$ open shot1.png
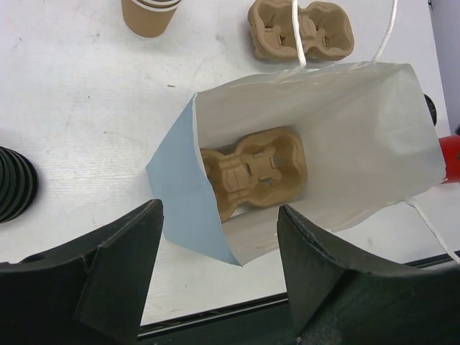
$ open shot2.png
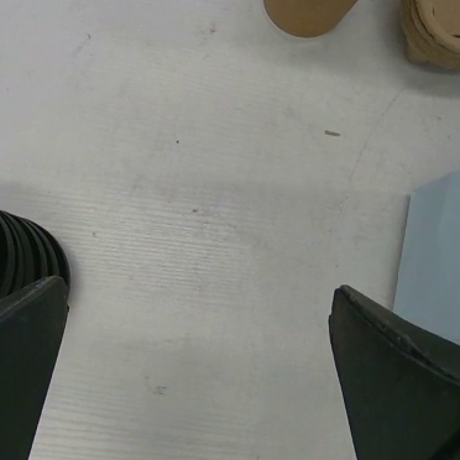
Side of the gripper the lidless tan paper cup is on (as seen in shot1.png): left
